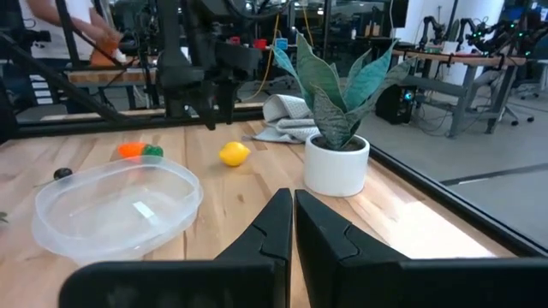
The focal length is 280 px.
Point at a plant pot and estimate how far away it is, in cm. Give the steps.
Position in the image: (336, 165)
Opposite edges: (304, 164), (366, 166)
Size in the image = sqrt((366 - 304)**2 + (166 - 164)**2) = 62 px
Actual size ~ 9.5 cm
Distance from the camera = focal length * actual size / size in the image = 280 * 9.5 / 62 = 42.9 cm
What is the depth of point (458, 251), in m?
0.323
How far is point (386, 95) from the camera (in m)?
3.354
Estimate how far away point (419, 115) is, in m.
3.507
